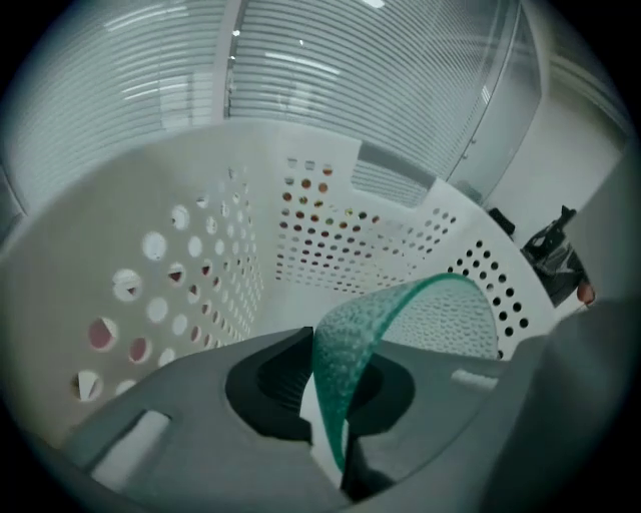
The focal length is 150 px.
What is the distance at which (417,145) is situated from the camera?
509 mm

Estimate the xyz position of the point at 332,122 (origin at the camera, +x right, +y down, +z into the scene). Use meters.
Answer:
(0.036, -0.408, 0.378)

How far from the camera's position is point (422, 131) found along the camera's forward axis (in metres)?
0.459

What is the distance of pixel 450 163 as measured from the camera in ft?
2.010

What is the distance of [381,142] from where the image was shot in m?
0.472

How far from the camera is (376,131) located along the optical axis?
433 millimetres

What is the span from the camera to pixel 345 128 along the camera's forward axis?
40.3 centimetres

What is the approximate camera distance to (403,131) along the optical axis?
449mm

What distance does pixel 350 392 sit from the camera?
0.061m

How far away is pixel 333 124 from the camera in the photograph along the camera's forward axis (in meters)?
0.384
